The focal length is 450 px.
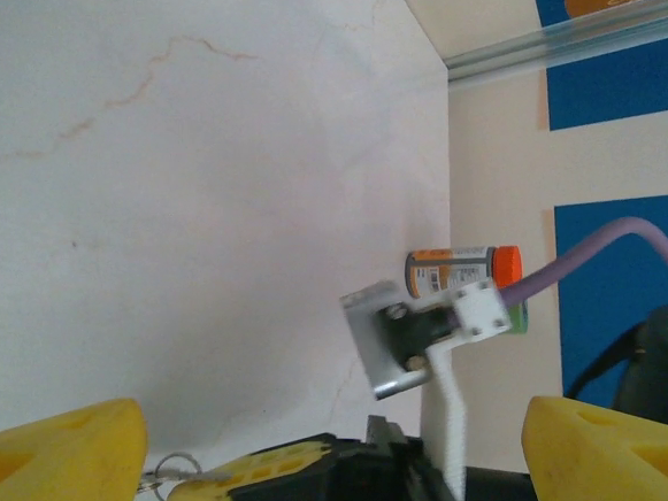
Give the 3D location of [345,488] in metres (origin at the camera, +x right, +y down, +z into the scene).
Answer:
(0.004, 0.083, 0.155)

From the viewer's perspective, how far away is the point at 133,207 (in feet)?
0.683

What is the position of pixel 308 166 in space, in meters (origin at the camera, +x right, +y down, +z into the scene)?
(-0.019, -0.063, 0.337)

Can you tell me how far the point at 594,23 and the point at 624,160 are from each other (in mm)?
192

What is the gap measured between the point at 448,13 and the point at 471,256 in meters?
0.371

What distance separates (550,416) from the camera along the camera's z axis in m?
0.083

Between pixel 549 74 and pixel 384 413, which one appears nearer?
pixel 384 413

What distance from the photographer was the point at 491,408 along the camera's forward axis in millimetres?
622

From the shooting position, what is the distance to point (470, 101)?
71.5 cm

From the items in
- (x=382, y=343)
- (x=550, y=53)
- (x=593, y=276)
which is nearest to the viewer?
(x=382, y=343)

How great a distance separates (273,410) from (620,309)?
0.492m

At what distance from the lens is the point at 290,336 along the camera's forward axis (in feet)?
0.998

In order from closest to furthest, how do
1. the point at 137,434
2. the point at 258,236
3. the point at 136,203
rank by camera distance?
the point at 137,434, the point at 136,203, the point at 258,236

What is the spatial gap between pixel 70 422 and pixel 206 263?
16.8cm

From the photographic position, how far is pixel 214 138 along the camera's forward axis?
255 millimetres

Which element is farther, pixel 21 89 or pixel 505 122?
pixel 505 122

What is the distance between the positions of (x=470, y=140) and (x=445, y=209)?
0.155 meters

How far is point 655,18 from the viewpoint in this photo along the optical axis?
0.585 m

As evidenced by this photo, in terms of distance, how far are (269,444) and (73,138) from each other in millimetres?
204

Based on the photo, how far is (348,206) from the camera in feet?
1.264

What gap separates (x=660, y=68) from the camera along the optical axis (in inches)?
23.32

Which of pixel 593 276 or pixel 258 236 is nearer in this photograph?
pixel 258 236

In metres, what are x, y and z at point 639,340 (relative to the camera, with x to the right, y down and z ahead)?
(0.095, 0.028, 0.140)
